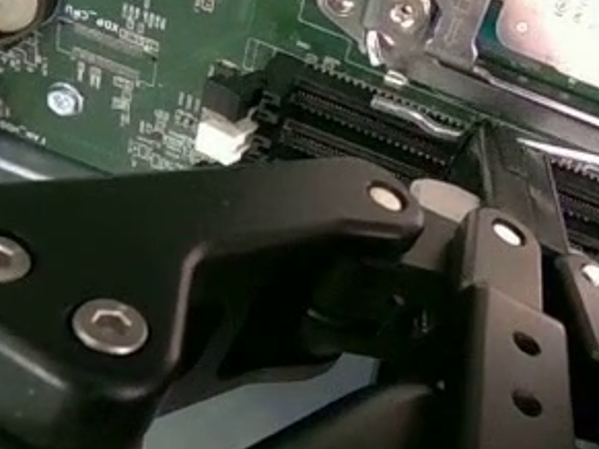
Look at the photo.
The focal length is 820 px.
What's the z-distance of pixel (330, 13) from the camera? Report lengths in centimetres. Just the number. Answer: 15.6
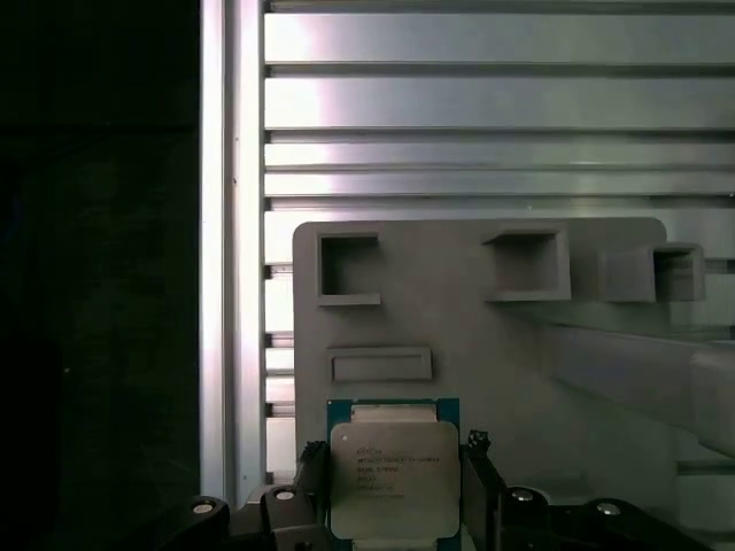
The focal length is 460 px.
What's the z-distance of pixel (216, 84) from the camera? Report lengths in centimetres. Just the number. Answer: 26.6
